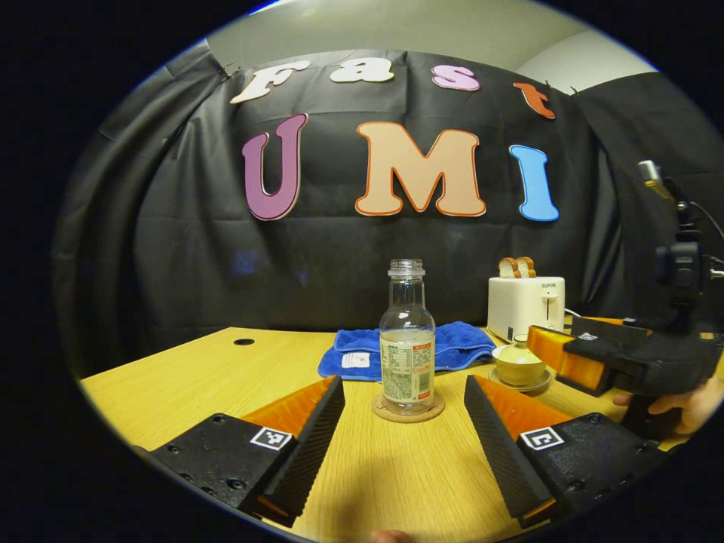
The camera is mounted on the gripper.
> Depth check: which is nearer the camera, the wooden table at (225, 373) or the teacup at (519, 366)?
Pretty sure it's the teacup.
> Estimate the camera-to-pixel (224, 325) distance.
It's 0.619 metres away.
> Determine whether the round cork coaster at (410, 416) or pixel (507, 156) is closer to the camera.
The round cork coaster at (410, 416), it seems.
